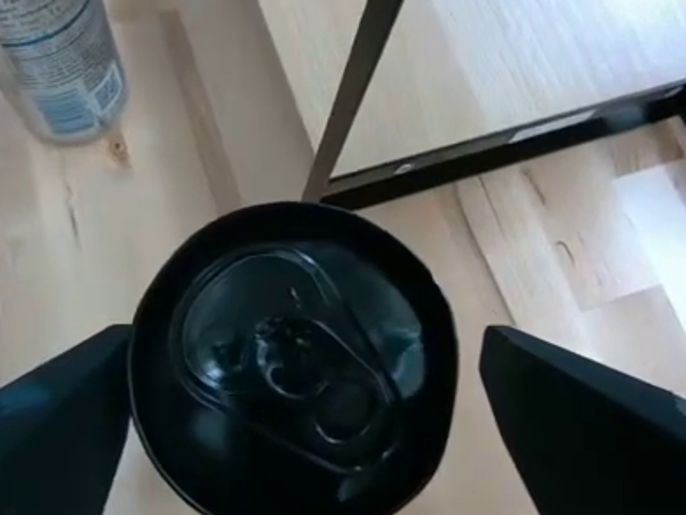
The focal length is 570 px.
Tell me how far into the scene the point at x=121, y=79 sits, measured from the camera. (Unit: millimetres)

247 mm.

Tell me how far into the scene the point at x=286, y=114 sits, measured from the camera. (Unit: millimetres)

275 mm.

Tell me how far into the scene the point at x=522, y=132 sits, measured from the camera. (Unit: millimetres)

245 mm.

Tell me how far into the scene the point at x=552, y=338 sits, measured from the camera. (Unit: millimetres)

269 mm.

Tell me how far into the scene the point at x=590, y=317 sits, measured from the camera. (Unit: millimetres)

275 mm.

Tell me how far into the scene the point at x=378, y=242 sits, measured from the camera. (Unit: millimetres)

101 mm.

